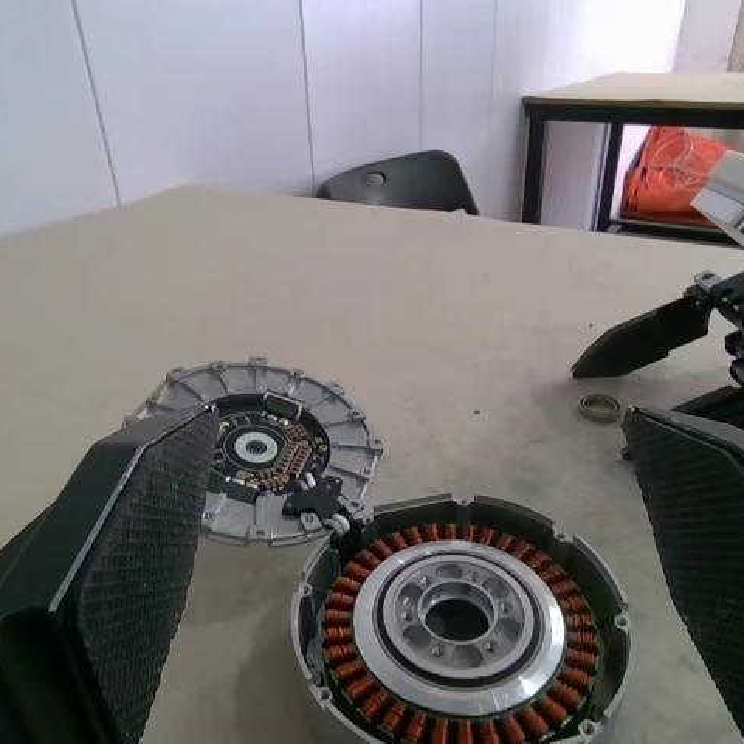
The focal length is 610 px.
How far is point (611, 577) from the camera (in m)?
0.168
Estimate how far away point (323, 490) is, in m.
0.201
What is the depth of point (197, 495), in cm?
9.5
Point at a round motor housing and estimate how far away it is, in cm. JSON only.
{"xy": [454, 620], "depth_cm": 16.9}
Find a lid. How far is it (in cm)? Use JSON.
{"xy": [296, 456], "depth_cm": 21.6}
